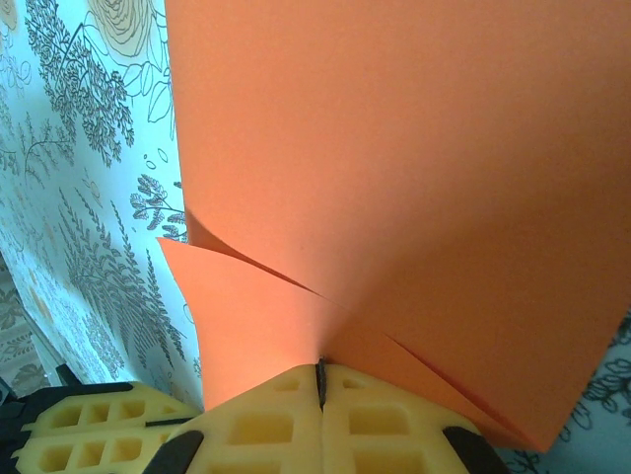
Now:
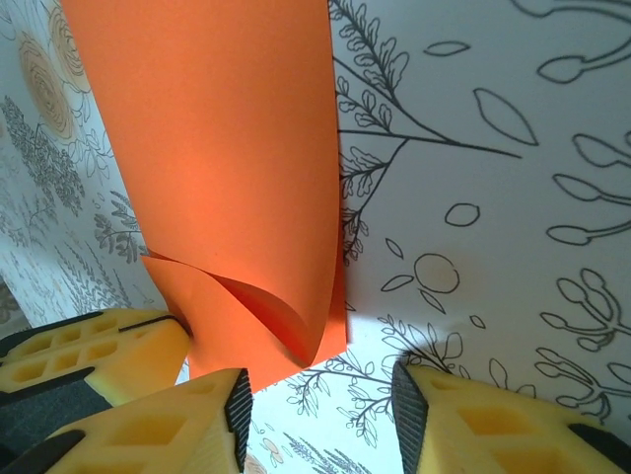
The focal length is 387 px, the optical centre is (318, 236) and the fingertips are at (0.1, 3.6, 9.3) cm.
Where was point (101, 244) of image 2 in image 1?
[137, 213]
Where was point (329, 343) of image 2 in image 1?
out of view
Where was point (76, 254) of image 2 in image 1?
[90, 209]
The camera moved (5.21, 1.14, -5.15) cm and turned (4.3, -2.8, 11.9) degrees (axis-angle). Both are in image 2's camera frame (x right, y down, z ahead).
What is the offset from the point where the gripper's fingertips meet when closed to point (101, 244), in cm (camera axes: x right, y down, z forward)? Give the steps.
Match in image 1: (137, 213)
Lens distortion: small
Without the rotation = (137, 213) rotated by (-4.3, 2.8, -11.9) degrees = (161, 277)
Parallax in x = 161 − 101 = 60 px
Pixels from centre = 161 − 318 = -157 px
Depth = (focal length × move right − pixels from centre × move ahead) / parallax = (387 × 5.21 − (-157) × (-5.15)) / 60 = (2016.27 − 808.55) / 60 = 1207.72 / 60 = 20.1 cm
Right of the camera ≈ -11.4 cm
Down from the camera ≈ 0.4 cm
From the fingertips = (right, down, depth) − fingertips = (-11.4, 0.4, 20.1) − (0.1, 3.6, 9.3) = (-11.5, -3.2, 10.8) cm
Between the fingers? no
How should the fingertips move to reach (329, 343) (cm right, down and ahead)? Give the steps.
Match in image 1: out of view, so can't triangulate
Estimated depth ≈ 10.1 cm
Right of the camera = (x − centre x) × depth / focal length = (329 − 318) × 10.1 / 387 = 0.3 cm
Down from the camera = (y − centre y) × depth / focal length = (343 − 236) × 10.1 / 387 = 2.8 cm
From the fingertips = (right, down, depth) − fingertips = (0.3, 2.8, 10.1) − (0.1, 3.6, 9.3) = (0.2, -0.8, 0.8) cm
Between the fingers? maybe
